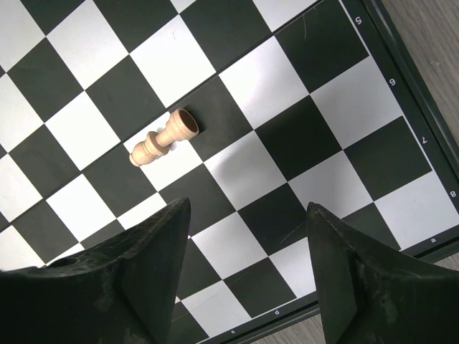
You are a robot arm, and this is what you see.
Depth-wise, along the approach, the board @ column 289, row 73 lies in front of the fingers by 2.5 inches.
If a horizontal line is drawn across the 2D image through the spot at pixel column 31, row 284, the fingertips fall above it.
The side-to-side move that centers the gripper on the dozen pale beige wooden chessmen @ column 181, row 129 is 1.3 inches to the left.
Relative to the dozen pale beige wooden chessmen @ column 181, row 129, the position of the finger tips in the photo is lower.
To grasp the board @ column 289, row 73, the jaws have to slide right.
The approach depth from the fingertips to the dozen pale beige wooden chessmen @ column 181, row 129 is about 1.6 inches.
